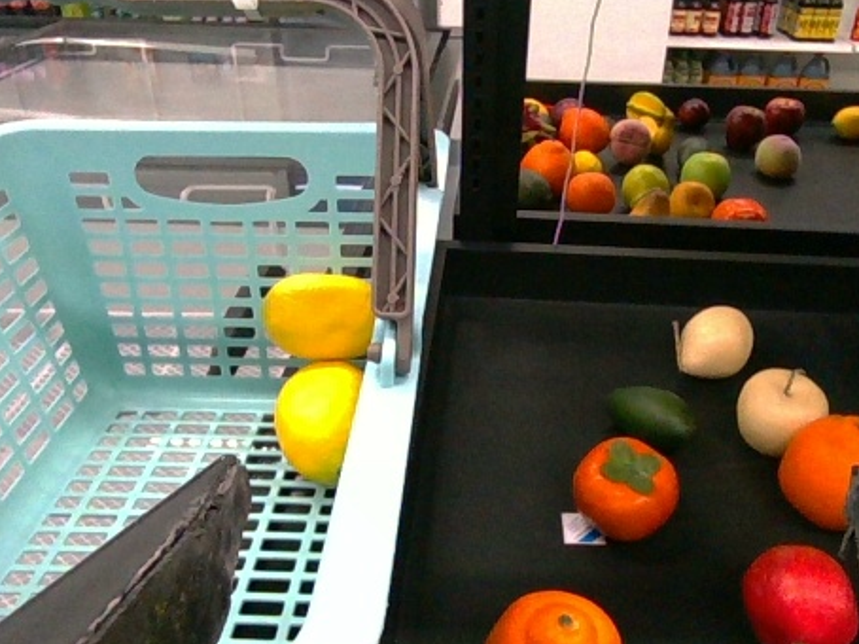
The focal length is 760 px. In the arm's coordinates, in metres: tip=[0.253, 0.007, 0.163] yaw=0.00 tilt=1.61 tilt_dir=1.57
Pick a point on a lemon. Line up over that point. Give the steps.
Lemon: pixel (315, 406)
Going straight down, the gripper lands: below the image
Error right in the image ≈ -0.094 m
Error up in the image ≈ 0.276 m
Image right, in the arm's axes = (cos(yaw), sin(yaw)) = (cos(0.00), sin(0.00)) = (1.000, 0.000)
Image up, in the arm's axes = (-sin(yaw), cos(yaw)) = (0.000, 1.000)
Move = error right × image right + error up × image up = -0.094 × (1.000, 0.000) + 0.276 × (0.000, 1.000) = (-0.094, 0.276) m
New position = tip + move = (0.253, 0.007) + (-0.094, 0.276) = (0.159, 0.283) m
Length of the move = √((-0.094)² + 0.276²) = 0.292 m
Lined up already (within 0.02 m)? 0.292 ≥ 0.02, so no
